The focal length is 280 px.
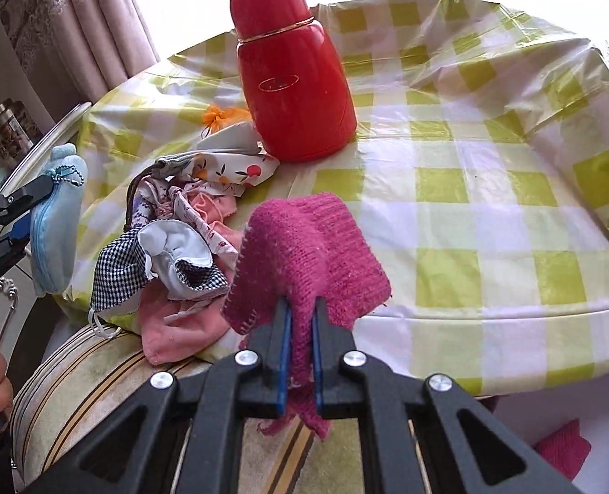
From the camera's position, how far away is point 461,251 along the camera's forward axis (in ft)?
0.701

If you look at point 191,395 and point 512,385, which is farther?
point 512,385

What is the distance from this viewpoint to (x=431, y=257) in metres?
0.220

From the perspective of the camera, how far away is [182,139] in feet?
1.604

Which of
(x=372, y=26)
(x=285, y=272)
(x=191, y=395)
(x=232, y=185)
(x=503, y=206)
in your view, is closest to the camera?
(x=191, y=395)

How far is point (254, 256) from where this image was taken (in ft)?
0.408

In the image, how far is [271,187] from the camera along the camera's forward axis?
1.086 ft

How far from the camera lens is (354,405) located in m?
0.063

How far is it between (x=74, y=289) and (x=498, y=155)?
0.630m

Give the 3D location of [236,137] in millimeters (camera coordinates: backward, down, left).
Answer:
(-325, -138, 86)

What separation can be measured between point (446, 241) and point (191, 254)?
0.752ft

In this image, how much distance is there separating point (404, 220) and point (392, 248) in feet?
0.115

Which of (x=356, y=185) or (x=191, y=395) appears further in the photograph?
(x=356, y=185)

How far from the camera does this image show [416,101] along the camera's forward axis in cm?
37.7

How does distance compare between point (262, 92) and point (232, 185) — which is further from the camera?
point (232, 185)

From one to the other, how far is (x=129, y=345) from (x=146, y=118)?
44.3 centimetres

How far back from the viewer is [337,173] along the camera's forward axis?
315 millimetres

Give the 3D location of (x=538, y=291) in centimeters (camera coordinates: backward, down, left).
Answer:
(-16.8, 4.0, -19.3)

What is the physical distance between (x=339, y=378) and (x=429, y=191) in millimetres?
243

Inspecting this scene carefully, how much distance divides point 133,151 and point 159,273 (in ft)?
1.212

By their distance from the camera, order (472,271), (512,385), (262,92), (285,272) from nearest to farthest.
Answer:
(285,272), (512,385), (472,271), (262,92)

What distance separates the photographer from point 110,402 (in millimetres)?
172

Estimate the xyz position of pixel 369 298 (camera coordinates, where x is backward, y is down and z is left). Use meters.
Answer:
(-0.124, 0.024, -0.029)
